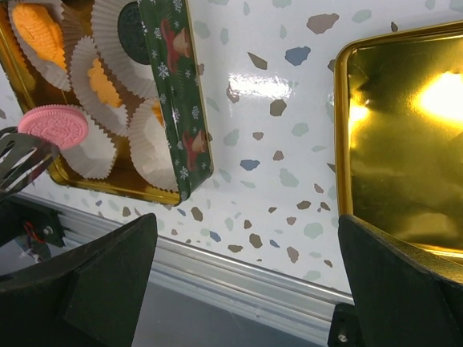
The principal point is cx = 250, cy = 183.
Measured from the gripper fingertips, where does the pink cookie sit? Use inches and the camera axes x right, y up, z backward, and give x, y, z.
[-5.1, 2.3, -2.7]
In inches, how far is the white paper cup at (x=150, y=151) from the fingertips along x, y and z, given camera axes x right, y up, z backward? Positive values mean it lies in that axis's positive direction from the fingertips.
[-3.7, 1.9, -5.9]
